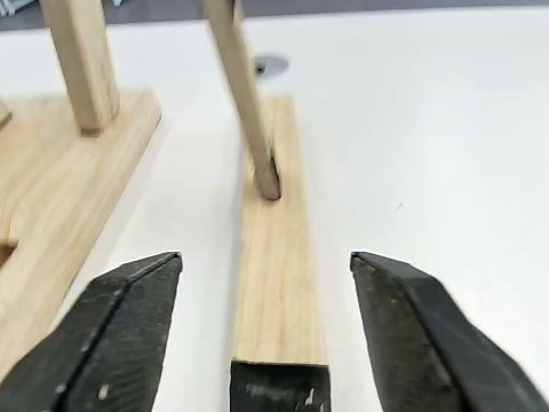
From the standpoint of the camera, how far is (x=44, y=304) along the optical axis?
0.157m

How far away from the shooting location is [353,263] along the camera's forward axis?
100mm

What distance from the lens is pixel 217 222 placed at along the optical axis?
8.15 inches

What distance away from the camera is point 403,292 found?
0.229 feet

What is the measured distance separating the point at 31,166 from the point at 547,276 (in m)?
0.296

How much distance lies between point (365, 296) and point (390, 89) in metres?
0.246

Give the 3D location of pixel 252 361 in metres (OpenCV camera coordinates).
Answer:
(-0.008, 0.058, 0.125)

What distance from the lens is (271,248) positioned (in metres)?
0.164

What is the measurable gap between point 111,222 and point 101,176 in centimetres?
2.8

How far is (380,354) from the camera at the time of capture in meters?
0.079

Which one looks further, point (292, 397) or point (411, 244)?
point (411, 244)

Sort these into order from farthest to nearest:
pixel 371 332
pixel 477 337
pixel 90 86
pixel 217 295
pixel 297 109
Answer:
pixel 297 109, pixel 90 86, pixel 217 295, pixel 371 332, pixel 477 337

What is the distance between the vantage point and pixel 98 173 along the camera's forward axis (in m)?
0.213

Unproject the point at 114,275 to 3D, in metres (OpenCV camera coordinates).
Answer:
(-0.035, 0.015, 0.075)

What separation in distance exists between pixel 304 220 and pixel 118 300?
0.392ft

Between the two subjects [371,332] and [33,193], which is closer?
[371,332]

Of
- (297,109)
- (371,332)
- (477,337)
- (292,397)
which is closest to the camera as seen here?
(477,337)

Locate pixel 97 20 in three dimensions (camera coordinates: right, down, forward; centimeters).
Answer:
(-11.0, -11.4, 22.7)

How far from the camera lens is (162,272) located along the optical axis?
86 millimetres

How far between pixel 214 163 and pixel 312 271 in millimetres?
130

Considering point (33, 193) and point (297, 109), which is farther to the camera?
point (297, 109)

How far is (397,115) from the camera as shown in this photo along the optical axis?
0.269m

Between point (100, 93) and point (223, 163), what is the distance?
9.0 cm
